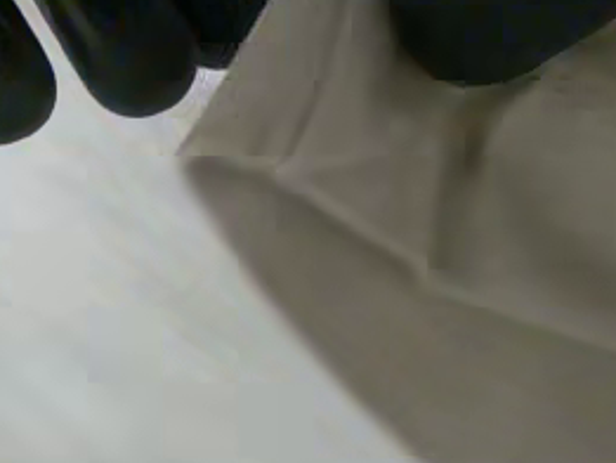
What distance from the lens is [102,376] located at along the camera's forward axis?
53.1 centimetres

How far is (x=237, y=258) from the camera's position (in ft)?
1.822

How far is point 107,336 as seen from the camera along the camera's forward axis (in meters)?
0.537

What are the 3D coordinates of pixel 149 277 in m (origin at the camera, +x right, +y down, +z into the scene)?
(-0.094, 0.027, 0.551)

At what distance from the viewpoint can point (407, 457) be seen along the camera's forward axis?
543 mm

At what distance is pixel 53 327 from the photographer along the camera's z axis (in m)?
0.535

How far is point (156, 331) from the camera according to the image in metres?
0.542

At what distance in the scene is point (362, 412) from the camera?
54.7 cm

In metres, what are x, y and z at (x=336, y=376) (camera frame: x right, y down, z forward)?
(0.015, 0.082, 0.549)

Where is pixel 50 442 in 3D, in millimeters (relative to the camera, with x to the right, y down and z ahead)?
(-142, 116, 517)

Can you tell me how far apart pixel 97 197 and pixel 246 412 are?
0.155 metres

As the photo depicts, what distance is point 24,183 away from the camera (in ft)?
1.826

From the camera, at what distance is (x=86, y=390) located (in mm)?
527
